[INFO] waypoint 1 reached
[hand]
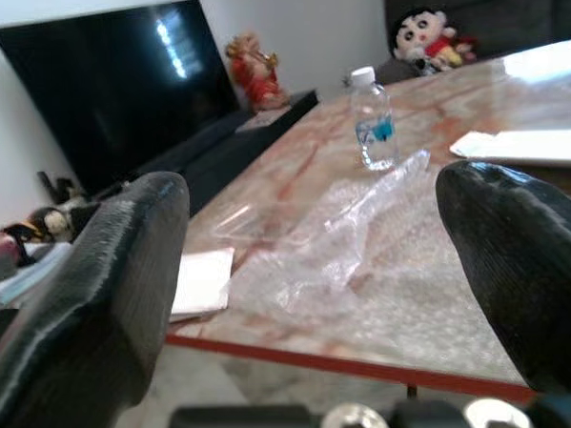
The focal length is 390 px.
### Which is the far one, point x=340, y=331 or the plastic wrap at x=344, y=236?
the plastic wrap at x=344, y=236

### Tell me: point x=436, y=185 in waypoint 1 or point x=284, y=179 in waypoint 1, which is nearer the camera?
Pretty sure it's point x=436, y=185 in waypoint 1.

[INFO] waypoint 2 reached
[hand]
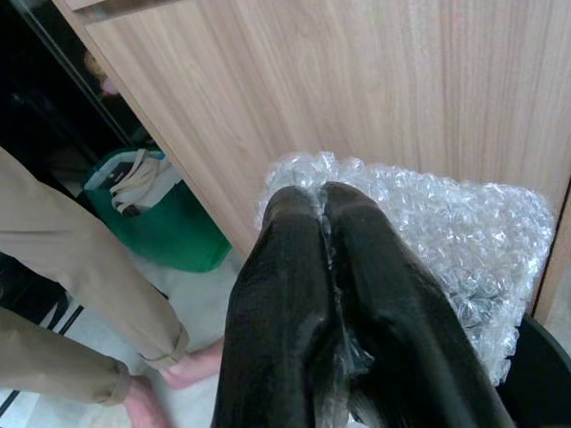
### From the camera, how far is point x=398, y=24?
12.7 inches.

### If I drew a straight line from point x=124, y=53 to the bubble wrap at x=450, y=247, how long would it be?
I get 20.1 inches.

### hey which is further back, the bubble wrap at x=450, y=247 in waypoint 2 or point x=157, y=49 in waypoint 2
Point x=157, y=49 in waypoint 2, by depth.

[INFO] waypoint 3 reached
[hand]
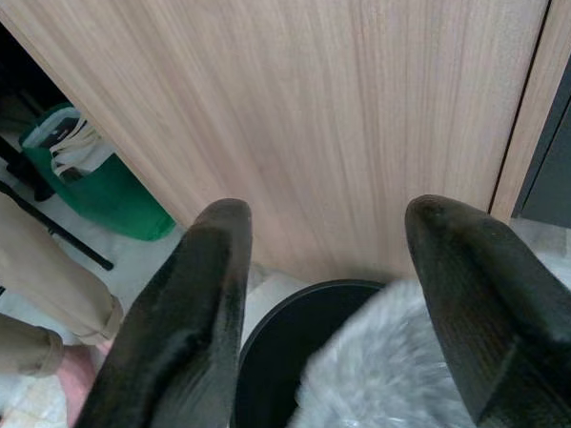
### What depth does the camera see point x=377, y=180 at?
It's 15.3 inches away.

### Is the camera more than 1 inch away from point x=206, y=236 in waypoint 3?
Yes

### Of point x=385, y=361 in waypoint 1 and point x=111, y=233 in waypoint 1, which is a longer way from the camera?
Point x=385, y=361 in waypoint 1.

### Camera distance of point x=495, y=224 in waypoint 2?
About 4.6 inches.

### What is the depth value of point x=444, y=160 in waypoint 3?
Point x=444, y=160 in waypoint 3 sits about 12.8 inches away.

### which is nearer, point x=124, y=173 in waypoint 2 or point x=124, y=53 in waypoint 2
Point x=124, y=53 in waypoint 2 sits closer.

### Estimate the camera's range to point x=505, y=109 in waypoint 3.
Close to 10.3 inches.

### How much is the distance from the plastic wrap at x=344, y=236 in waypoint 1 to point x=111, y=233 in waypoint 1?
Somewhere around 13.0 inches.

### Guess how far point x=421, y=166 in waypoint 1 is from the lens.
Looks like 17.2 inches.

